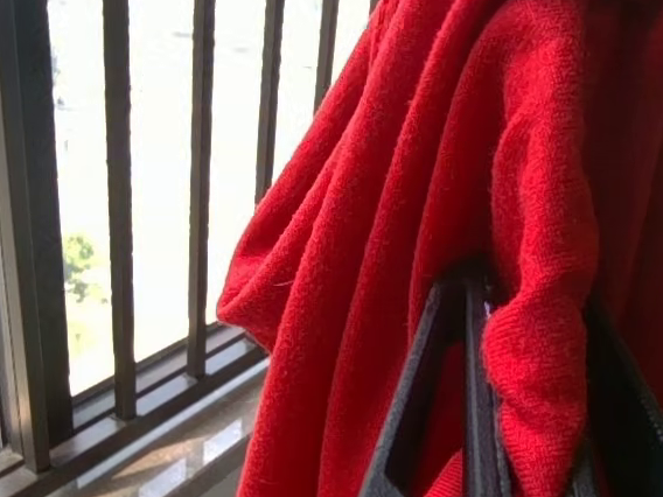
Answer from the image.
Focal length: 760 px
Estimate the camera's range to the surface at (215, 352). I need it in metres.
1.196
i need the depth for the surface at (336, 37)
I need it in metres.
1.282
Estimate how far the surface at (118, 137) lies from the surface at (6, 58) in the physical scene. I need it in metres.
0.160
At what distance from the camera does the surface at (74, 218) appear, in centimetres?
95.2
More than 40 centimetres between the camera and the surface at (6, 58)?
yes
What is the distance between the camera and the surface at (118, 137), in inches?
36.4
